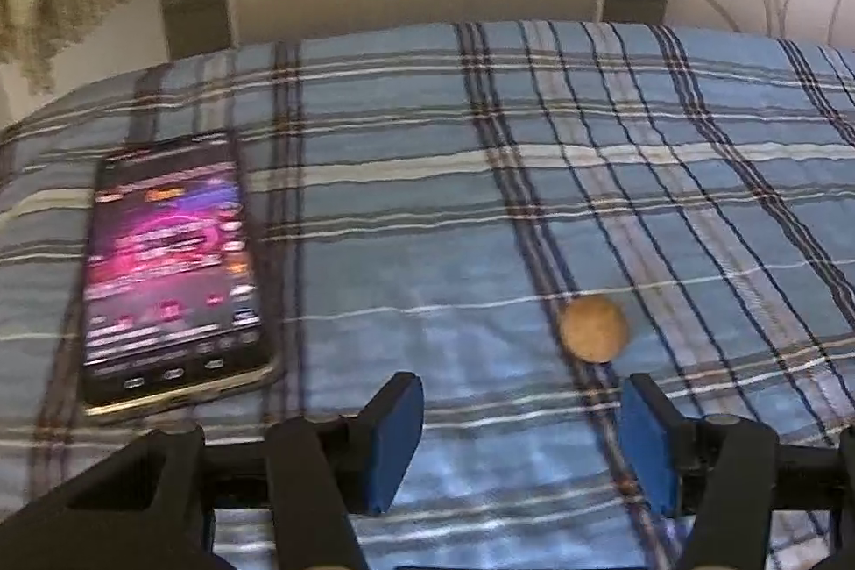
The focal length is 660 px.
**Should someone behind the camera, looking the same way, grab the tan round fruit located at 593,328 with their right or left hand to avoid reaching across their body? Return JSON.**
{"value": "right"}

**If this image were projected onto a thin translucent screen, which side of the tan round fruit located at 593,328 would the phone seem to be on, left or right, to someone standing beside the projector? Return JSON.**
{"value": "left"}

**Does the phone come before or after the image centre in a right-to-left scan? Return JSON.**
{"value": "after"}

